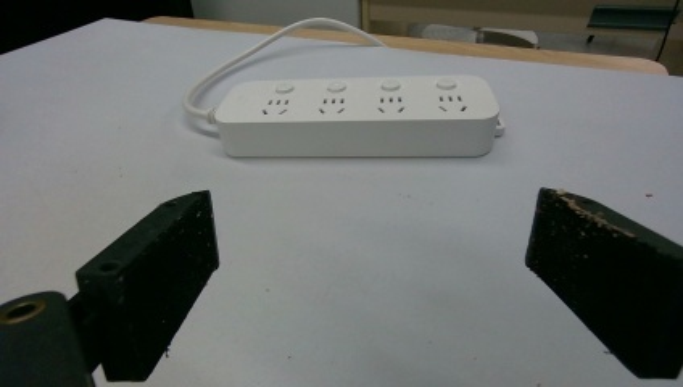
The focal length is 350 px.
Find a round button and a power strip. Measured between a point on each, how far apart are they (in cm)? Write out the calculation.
Round button: at (447, 84), depth ≈ 26.3 cm
Power strip: at (416, 116), depth ≈ 23.6 cm
Offset in the image plane ≈ 4.2 cm
Depth offset = 26.3 - 23.6 = 2.7 cm
Total distance = sqrt(offset in the image plane^2 + depth offset^2) = sqrt(4.2^2 + 2.7^2) = 5.0 cm
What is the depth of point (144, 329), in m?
0.07
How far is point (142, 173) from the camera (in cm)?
26.5
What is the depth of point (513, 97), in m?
0.31
